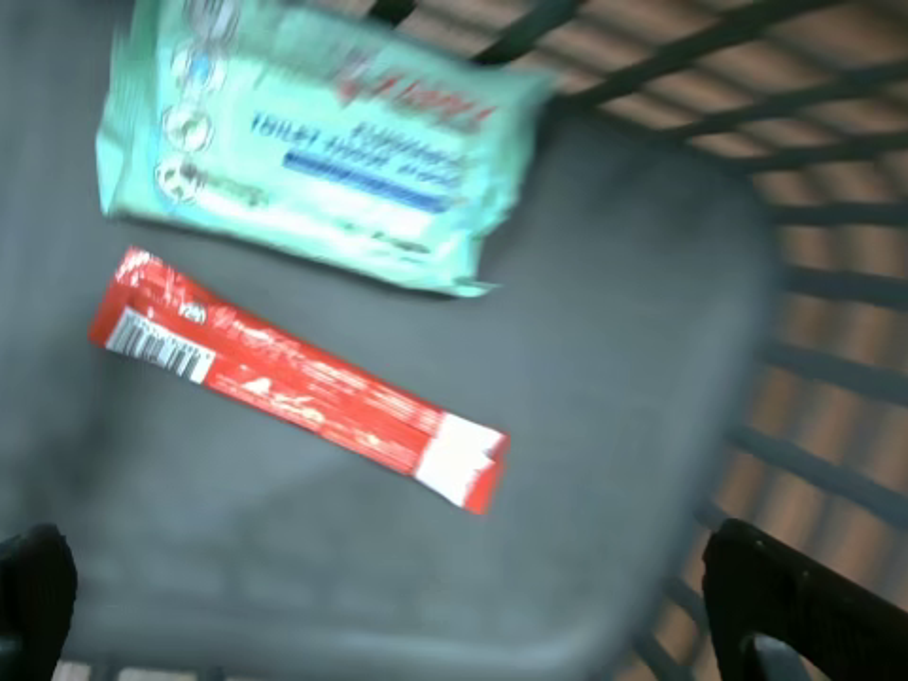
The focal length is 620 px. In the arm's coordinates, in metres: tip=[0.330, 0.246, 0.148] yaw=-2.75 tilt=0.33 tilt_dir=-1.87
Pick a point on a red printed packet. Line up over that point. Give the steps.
Red printed packet: pixel (165, 322)
Spot straight below the gripper: (315, 365)
Error right in the image ≈ -0.050 m
Error up in the image ≈ 0.016 m
Image right, in the arm's axes = (cos(yaw), sin(yaw)) = (cos(-2.75), sin(-2.75)) = (-0.924, -0.382)
Image up, in the arm's axes = (-sin(yaw), cos(yaw)) = (0.382, -0.924)
Move = error right × image right + error up × image up = -0.050 × (-0.924, -0.382) + 0.016 × (0.382, -0.924) = (0.052, 0.004) m
New position = tip + move = (0.330, 0.246) + (0.052, 0.004) = (0.382, 0.250) m
Length of the move = √(0.052² + 0.004²) = 0.052 m
Lined up before the move (within 0.02 m)? 0.052 ≥ 0.02, so no
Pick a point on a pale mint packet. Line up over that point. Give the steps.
Pale mint packet: pixel (311, 139)
Spot straight below the gripper: (315, 365)
Error right in the image ≈ -0.003 m
Error up in the image ≈ 0.073 m
Image right, in the arm's axes = (cos(yaw), sin(yaw)) = (cos(-2.75), sin(-2.75)) = (-0.924, -0.382)
Image up, in the arm's axes = (-sin(yaw), cos(yaw)) = (0.382, -0.924)
Move = error right × image right + error up × image up = -0.003 × (-0.924, -0.382) + 0.073 × (0.382, -0.924) = (0.031, -0.066) m
New position = tip + move = (0.330, 0.246) + (0.031, -0.066) = (0.361, 0.180) m
Length of the move = √(0.031² + (-0.066)²) = 0.073 m
Lined up before the move (within 0.02 m)? 0.073 ≥ 0.02, so no
